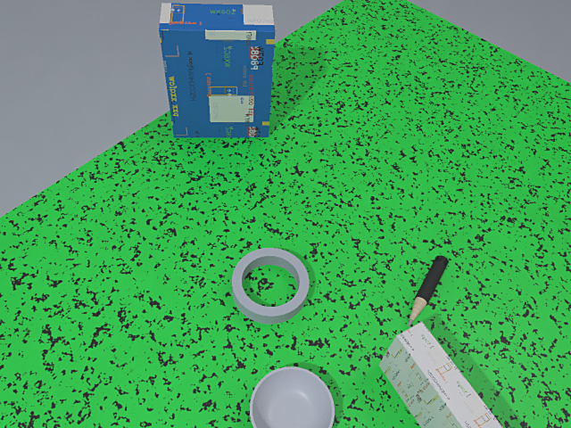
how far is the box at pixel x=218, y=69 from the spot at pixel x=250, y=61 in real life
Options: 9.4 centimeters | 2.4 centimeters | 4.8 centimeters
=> 4.8 centimeters
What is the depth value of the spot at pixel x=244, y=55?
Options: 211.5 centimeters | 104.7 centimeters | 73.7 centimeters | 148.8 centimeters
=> 73.7 centimeters
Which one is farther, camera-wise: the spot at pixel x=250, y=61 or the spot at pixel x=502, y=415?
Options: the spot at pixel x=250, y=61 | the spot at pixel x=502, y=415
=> the spot at pixel x=250, y=61
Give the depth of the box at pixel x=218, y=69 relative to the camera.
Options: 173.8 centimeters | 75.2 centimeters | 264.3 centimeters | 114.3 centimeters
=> 75.2 centimeters
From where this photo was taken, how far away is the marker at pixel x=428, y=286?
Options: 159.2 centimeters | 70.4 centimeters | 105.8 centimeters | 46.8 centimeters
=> 70.4 centimeters
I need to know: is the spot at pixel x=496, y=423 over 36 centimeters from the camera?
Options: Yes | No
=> Yes
